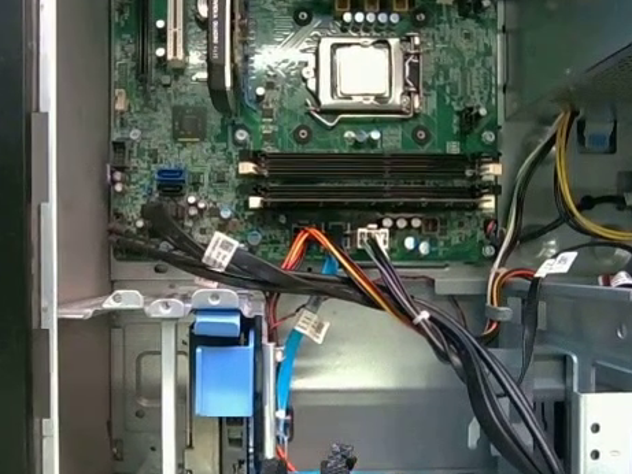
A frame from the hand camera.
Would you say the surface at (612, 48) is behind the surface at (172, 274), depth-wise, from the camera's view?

No.

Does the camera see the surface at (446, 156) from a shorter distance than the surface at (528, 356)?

No.

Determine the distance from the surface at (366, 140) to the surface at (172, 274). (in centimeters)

15.1

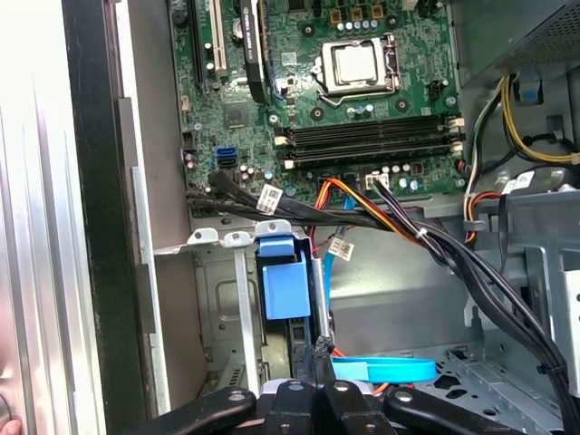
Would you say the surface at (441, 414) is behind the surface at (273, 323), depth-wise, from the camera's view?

No.

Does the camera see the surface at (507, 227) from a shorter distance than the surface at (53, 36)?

Yes.

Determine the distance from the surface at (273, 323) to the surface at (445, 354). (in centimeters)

22.4

